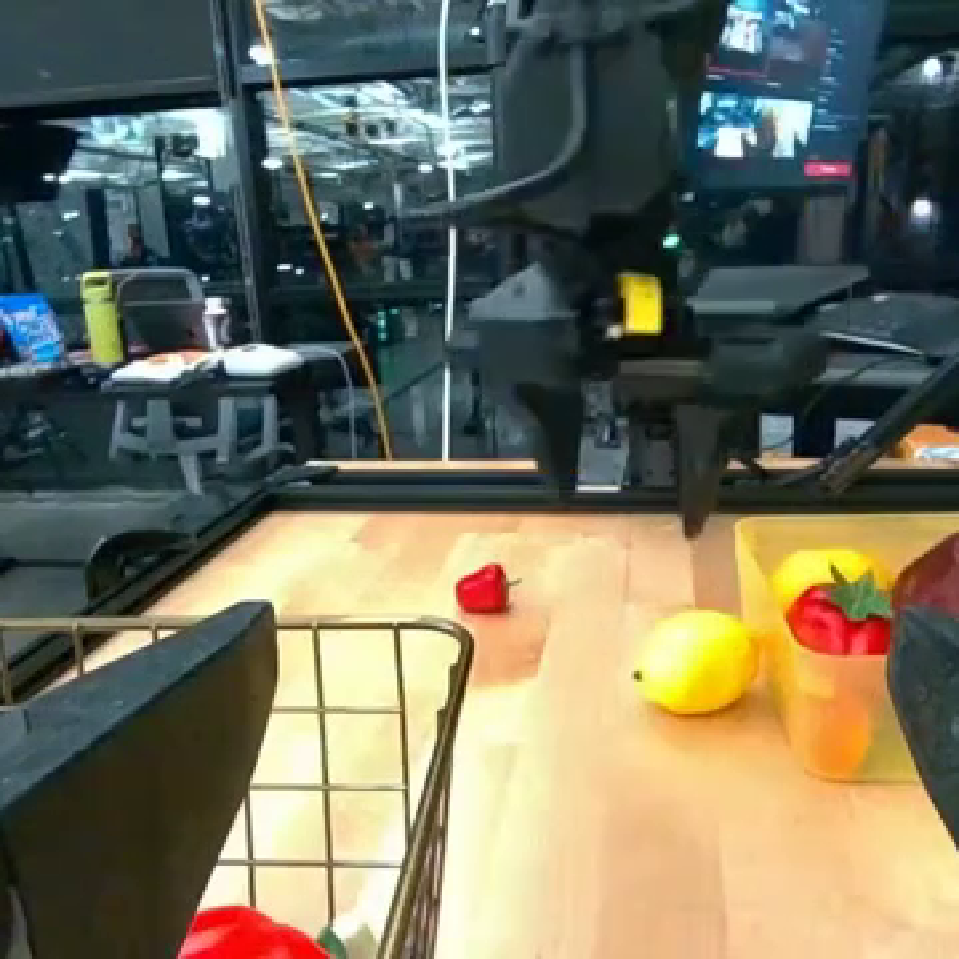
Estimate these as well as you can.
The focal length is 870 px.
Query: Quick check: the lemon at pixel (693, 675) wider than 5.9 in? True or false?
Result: false
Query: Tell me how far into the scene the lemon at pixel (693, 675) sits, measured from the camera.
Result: approx. 17.4 in
